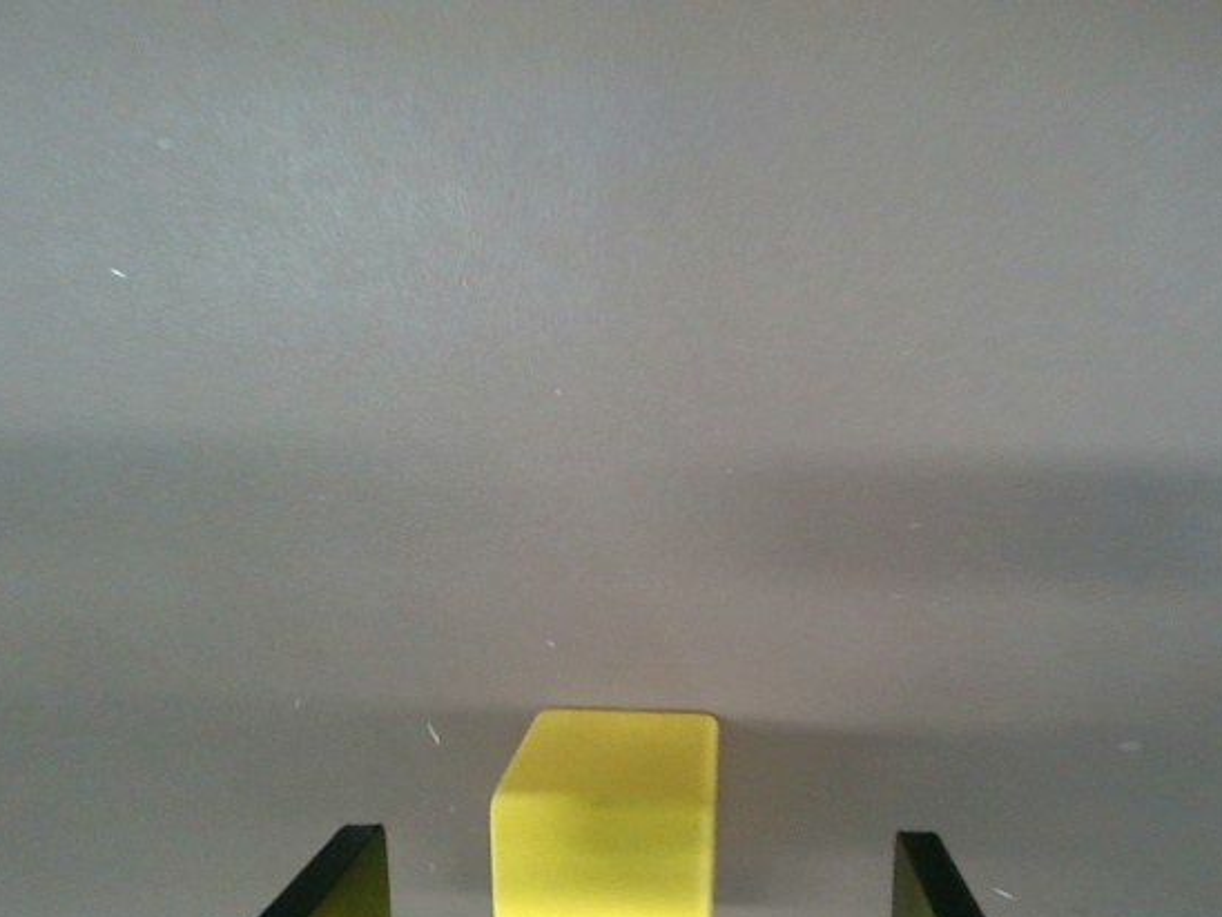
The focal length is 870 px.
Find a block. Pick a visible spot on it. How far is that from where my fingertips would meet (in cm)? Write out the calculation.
Where the fingertips would meet: pixel (649, 853), depth ≈ 16.4 cm
Block: pixel (603, 802), depth ≈ 19.2 cm
Ahead = object depth - fingertip depth = 19.2 - 16.4 = 2.8 cm
Right of the fingertips ≈ -1.2 cm
Down from the fingertips ≈ -0.1 cm
Straight-line distance = √(ahead² + right² + down²) = √(2.8² + (-1.2)² + (-0.1)²) = 3.0 cm
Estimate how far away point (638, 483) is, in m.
0.225
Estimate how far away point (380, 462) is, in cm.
22.7
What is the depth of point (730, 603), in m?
0.231
